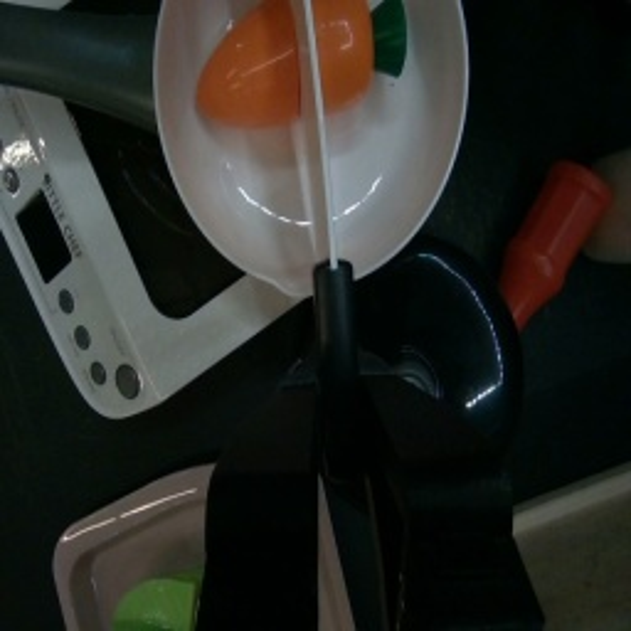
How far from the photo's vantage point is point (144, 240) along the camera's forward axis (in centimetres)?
17.7

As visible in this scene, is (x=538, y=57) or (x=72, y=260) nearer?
(x=72, y=260)

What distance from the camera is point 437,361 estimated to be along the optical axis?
0.196 metres

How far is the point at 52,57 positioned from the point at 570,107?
244 millimetres

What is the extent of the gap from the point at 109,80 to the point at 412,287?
143mm

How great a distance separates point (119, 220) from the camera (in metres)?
0.176

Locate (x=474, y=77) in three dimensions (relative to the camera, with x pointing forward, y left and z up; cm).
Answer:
(20.8, -8.5, 9.6)

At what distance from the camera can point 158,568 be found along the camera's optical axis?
0.677ft

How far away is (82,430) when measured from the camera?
20.2 cm

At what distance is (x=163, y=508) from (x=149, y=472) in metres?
0.017

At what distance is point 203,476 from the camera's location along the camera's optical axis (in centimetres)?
20.0

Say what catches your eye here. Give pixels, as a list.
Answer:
- carrot (260,62)
- thin knife (316,151)

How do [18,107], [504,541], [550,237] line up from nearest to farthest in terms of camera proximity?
1. [504,541]
2. [18,107]
3. [550,237]

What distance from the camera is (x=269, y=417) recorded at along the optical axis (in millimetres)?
91

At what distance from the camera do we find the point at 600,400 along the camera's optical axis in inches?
8.47

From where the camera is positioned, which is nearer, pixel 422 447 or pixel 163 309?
pixel 422 447

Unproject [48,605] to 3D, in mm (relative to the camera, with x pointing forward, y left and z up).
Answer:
(205, 144, -117)
